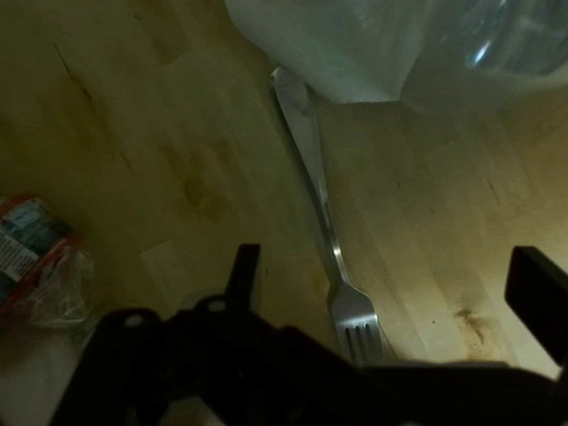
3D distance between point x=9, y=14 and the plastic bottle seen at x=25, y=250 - 0.150 m.
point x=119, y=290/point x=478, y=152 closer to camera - Point x=478, y=152.
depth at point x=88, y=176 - 0.298 m.
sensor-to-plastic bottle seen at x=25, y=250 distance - 0.261 m.
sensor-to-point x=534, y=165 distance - 0.253 m.
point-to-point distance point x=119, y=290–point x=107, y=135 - 0.101 m.
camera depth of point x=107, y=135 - 0.292 m.
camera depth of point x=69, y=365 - 0.318 m.
